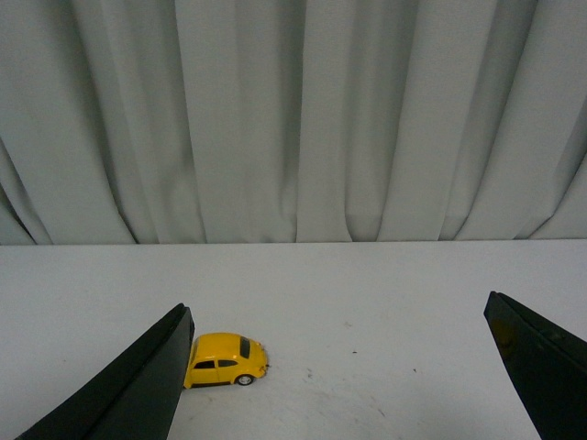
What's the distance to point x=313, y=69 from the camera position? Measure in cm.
41.6cm.
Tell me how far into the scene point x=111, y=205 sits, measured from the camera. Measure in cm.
54.9cm.
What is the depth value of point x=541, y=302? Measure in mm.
466mm.
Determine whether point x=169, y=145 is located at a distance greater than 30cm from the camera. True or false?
True.
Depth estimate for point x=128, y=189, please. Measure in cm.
54.6cm.
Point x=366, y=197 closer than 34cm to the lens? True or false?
False.
